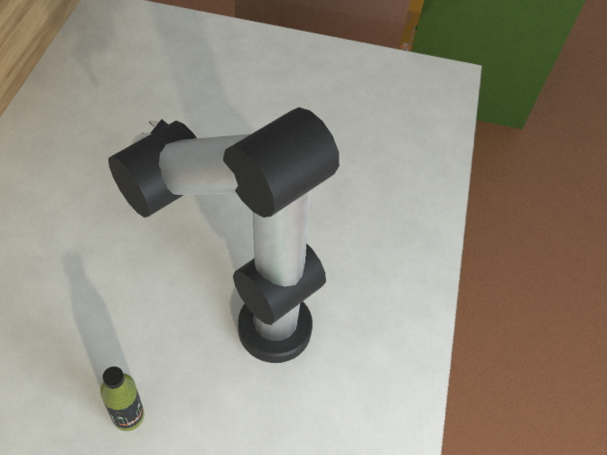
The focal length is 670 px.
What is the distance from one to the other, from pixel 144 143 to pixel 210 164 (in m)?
0.124

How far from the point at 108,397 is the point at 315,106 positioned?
2.758 ft

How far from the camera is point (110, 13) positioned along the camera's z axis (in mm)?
1704

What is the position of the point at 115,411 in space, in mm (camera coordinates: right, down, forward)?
(-289, 282, 1021)

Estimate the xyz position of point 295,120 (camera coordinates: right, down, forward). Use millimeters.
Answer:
(-10, -133, 841)

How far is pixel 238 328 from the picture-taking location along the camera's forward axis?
1.213 metres

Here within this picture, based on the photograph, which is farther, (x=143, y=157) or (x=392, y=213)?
(x=392, y=213)

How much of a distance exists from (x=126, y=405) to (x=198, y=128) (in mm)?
689

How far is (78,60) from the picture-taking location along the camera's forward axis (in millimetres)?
1595

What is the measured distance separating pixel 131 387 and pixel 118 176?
1.051 ft

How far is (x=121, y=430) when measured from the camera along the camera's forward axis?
109.5cm

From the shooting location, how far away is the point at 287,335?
3.845 feet

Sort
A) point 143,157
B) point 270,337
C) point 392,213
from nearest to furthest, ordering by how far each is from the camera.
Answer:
point 143,157, point 270,337, point 392,213

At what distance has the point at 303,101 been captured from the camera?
156.9 cm

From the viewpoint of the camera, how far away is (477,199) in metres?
2.409

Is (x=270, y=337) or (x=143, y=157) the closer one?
(x=143, y=157)

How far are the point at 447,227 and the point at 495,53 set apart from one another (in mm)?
1212

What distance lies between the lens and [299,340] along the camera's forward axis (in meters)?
1.178

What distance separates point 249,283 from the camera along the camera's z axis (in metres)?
1.032

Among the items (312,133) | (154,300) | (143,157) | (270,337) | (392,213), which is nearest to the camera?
(312,133)

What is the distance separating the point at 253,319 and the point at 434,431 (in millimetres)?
360

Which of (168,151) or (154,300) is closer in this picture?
(168,151)

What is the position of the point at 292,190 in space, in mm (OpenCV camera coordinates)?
(-14, -45, 828)
